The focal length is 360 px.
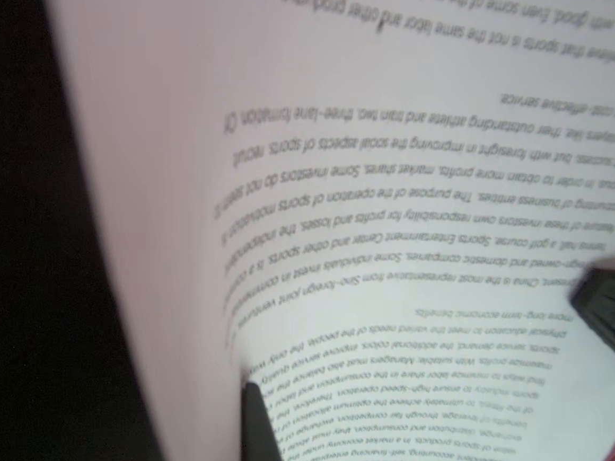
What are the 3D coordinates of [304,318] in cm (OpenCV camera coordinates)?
(-0.2, 2.4, 10.8)

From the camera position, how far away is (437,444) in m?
0.15

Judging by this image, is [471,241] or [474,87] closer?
[474,87]

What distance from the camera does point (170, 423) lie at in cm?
7.6

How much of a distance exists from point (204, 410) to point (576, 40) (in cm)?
12.2

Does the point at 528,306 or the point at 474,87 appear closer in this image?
the point at 474,87

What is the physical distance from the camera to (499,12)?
9.0cm

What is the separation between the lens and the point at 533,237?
124 mm

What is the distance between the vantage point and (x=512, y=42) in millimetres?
95

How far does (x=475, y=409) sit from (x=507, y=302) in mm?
42

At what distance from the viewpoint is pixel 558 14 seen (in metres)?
0.10

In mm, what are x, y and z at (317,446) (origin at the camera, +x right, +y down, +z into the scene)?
(2, 72, 135)

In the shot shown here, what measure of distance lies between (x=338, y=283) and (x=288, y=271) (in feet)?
0.06

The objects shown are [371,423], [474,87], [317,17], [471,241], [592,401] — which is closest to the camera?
[317,17]

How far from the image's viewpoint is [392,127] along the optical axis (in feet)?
0.30

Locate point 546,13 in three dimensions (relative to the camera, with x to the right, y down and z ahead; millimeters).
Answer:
(54, -48, 94)

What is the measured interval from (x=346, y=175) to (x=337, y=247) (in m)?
0.02

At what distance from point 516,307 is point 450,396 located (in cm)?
3.7

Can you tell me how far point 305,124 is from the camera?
0.08 m

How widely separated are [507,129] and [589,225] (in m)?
0.05

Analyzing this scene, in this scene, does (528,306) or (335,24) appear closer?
(335,24)

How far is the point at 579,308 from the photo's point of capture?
0.14m

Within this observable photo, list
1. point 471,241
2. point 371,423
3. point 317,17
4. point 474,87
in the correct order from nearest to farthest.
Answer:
point 317,17, point 474,87, point 471,241, point 371,423
